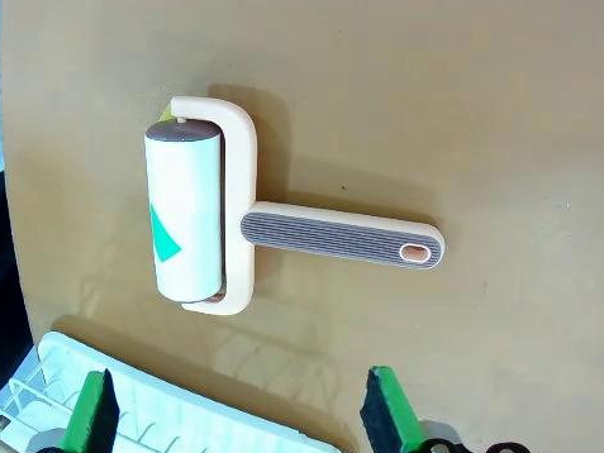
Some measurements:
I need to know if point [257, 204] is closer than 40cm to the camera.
yes
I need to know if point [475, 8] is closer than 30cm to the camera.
yes
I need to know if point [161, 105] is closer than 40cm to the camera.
yes
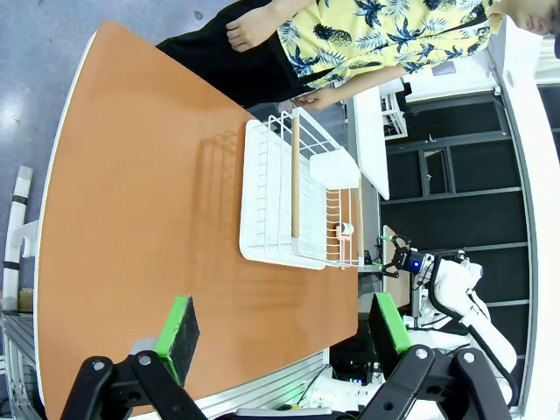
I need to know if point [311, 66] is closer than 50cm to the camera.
no
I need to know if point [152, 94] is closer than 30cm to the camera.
no
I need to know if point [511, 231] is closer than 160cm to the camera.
no
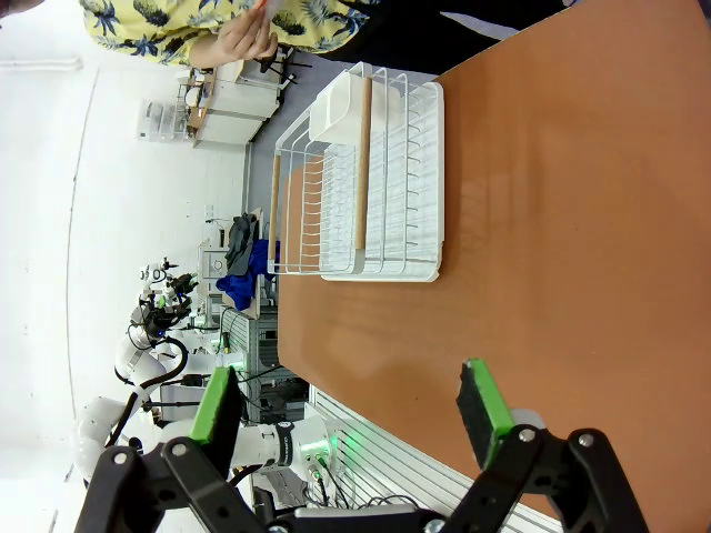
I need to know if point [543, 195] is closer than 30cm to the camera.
no
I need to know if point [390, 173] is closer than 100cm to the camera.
yes
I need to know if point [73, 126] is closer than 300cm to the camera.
no
